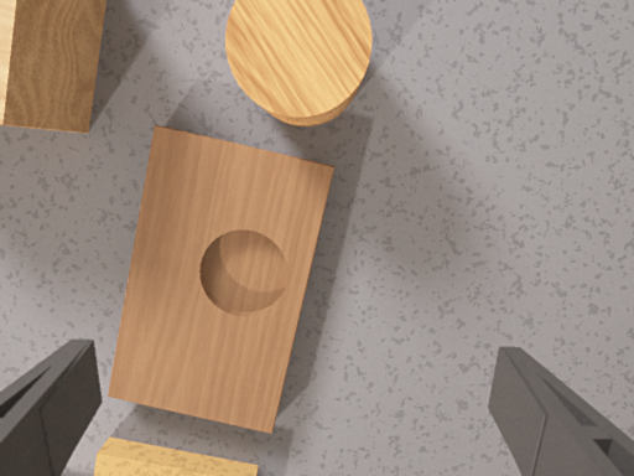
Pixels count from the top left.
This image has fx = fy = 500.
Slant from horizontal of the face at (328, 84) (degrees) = 0
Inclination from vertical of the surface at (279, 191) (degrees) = 90
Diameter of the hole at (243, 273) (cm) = 4
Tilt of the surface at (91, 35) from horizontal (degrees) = 90
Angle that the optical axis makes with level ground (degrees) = 81
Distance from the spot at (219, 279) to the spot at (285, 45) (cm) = 10
